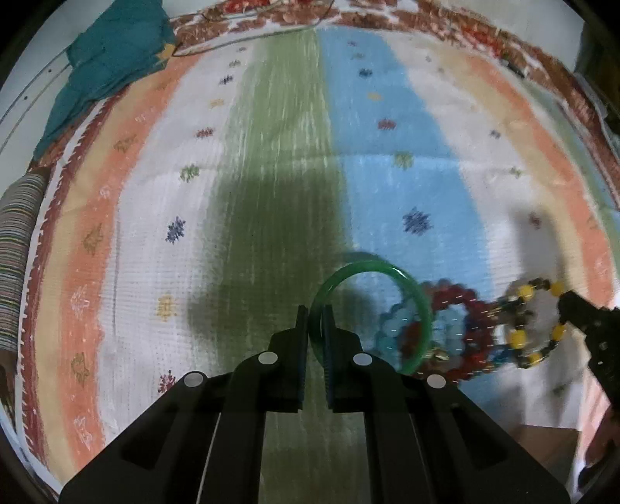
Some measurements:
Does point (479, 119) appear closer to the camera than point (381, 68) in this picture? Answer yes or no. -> yes
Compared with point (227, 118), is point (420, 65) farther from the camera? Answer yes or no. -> yes
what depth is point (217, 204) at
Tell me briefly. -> From the viewpoint of this photo, point (217, 204) is 0.173 metres away.
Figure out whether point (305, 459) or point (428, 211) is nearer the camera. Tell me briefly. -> In the comparison between point (428, 211) and point (305, 459), the closer to the camera is point (305, 459).
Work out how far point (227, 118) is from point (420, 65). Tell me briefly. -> In the real scene, point (227, 118) and point (420, 65) are separated by 0.310 metres, point to point.
